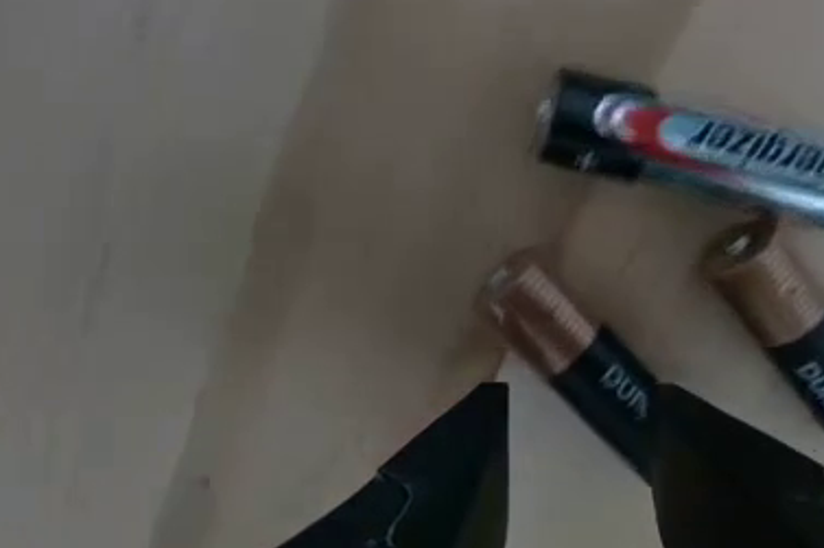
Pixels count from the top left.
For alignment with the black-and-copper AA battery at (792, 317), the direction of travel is right.
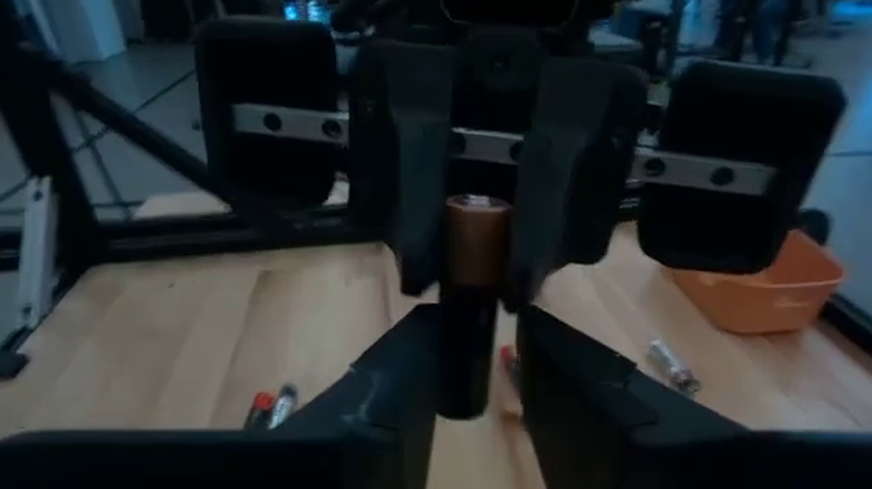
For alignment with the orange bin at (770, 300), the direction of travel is right.
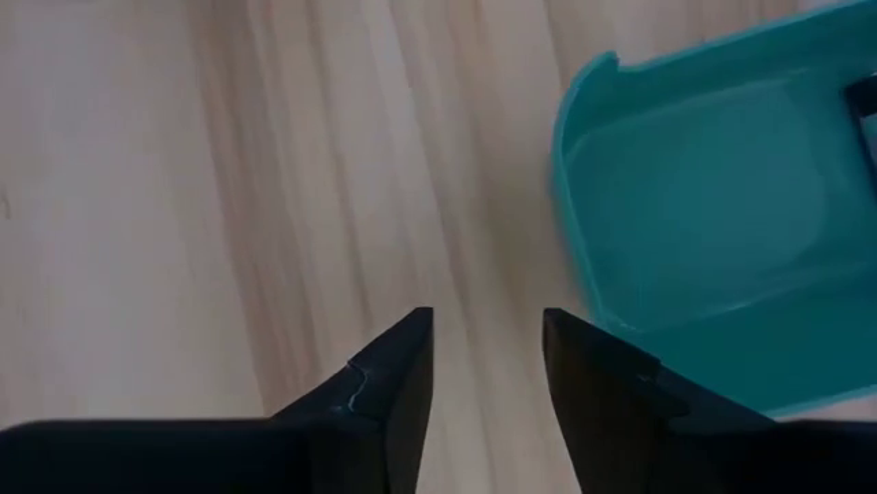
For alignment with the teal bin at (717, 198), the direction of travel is right.
